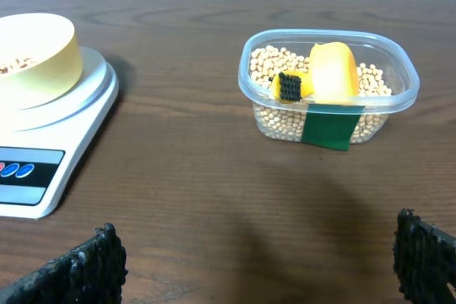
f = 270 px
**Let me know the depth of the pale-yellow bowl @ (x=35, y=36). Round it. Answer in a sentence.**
The depth is 30 cm.

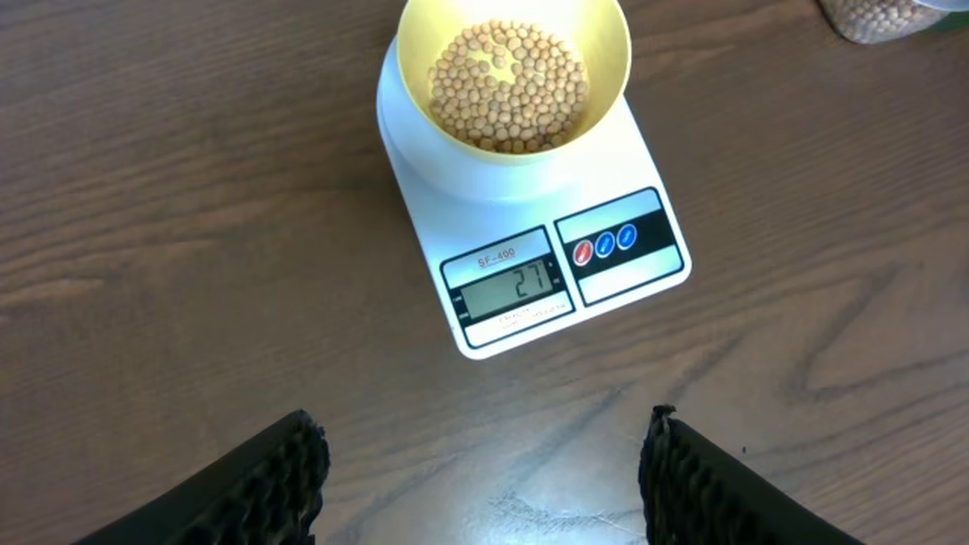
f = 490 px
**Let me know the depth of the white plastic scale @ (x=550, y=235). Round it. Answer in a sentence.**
The depth is 30 cm.

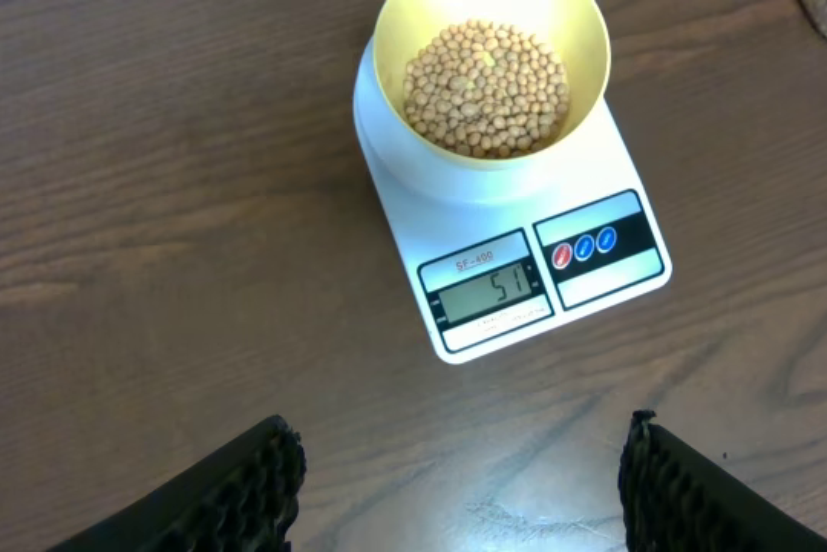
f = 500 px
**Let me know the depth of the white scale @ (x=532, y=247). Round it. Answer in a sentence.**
The depth is 30 cm.

